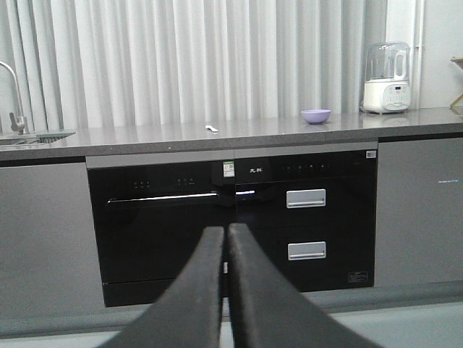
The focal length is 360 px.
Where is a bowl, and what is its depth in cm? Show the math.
Position in the image: (314, 116)
Endpoints: (302, 116), (328, 116)
Size in the image = 328 - 302 = 26 px
True size: about 11.3 cm
Distance from the camera = focal length * true size / size in the image = 360 * 11.3 / 26 = 156.5 cm
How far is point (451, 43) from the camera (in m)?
1.982
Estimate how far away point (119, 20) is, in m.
1.944
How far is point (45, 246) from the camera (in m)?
1.468
